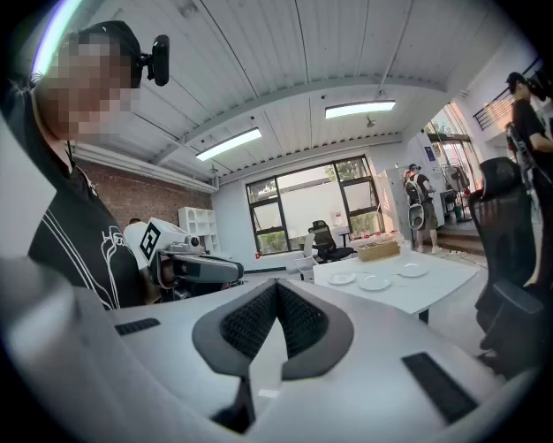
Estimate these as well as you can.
1. What's the range from the camera to the point at column 242, row 191 (meters)? Roughly is fine.
~3.8 m
2. Judge whether the point at column 275, row 213 lies more than 6.8 m away from the camera. (yes/no)
no
3. How far off is the point at column 330, row 286 from whoever took this picture (meters)? Roughly is fine.
~0.6 m
4. Quick one: depth of the point at column 340, row 180 (meters)? Roughly is fine.
~3.3 m
5. how far away is the point at column 162, row 173 from the camera in this shot
Report lengths in meters. Roughly is fine.
~2.1 m
6. I want to know how far the point at column 284, row 107 is from the camera. Report lengths in meters. Roughly is fine.
~1.7 m
